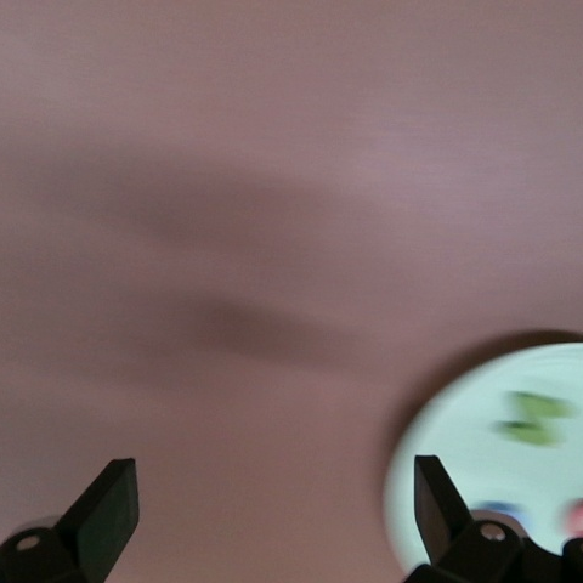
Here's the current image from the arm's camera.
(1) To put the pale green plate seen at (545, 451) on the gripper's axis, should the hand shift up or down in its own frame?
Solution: It's down in the gripper's frame.
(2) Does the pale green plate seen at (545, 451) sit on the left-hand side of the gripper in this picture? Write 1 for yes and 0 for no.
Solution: 0
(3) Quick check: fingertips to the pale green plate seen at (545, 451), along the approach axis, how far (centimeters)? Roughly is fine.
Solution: I'd say 12 centimeters.
